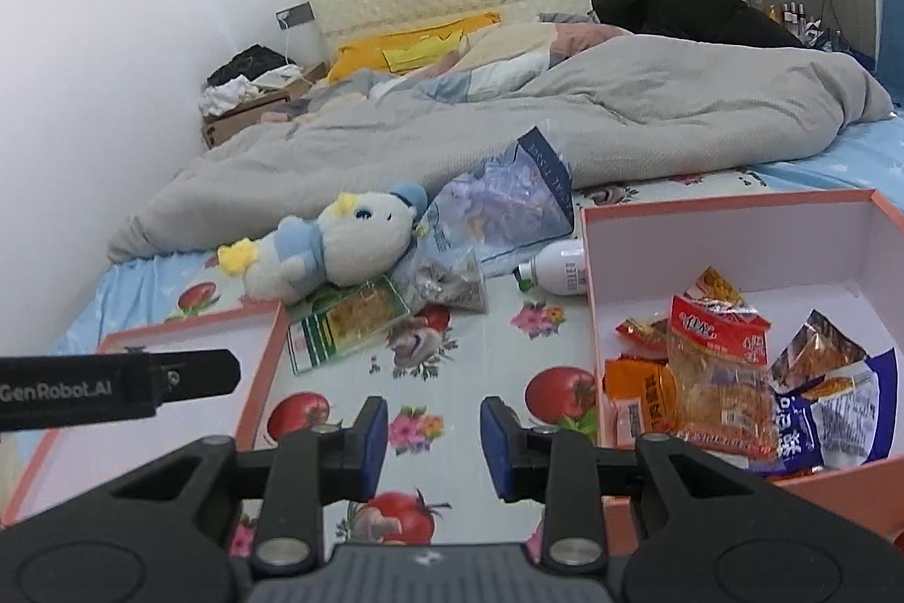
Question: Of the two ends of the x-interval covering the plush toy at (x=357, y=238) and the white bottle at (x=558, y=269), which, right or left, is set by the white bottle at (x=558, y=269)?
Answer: right

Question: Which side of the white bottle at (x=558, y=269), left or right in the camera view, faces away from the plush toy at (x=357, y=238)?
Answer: right

